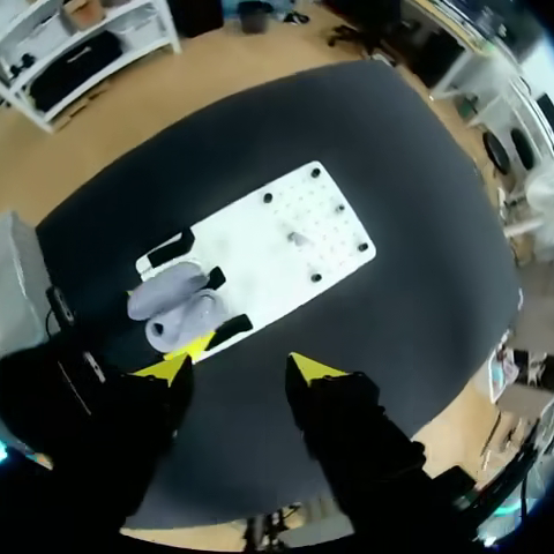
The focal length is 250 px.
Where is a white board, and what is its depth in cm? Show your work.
Pixel: (271, 247)
Opposite edges: (226, 207), (289, 313)
Size in the image = √((289 - 226)² + (313 - 207)²) = 123 px
Physical size ≈ 16.1 cm
Distance = focal length × physical size / size in the image = 250 × 16.1 / 123 = 32.7 cm
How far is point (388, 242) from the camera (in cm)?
31.7
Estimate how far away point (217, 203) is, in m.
0.324
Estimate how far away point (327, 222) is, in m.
0.316
